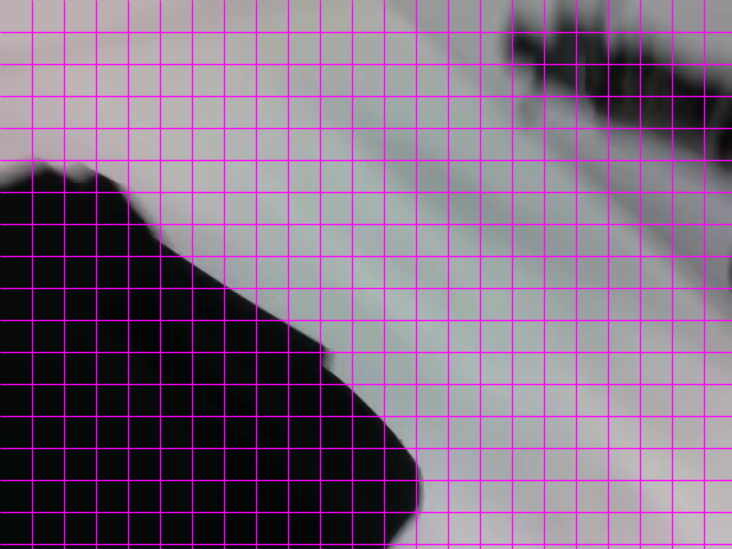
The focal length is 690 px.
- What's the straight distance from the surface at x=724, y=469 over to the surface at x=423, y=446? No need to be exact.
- About 0.30 m apart.
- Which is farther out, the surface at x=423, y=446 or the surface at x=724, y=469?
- The surface at x=724, y=469 is deeper.
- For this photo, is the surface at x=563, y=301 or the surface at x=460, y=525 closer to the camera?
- the surface at x=460, y=525
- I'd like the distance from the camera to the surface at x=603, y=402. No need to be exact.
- The surface at x=603, y=402 sits about 0.49 m away.
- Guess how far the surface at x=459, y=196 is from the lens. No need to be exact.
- It's about 0.57 m away.
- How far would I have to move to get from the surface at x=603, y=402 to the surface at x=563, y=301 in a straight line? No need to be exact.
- It comes to 0.09 m.
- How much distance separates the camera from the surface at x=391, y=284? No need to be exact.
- Estimated at 0.45 m.
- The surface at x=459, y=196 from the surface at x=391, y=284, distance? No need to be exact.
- 0.15 m or so.
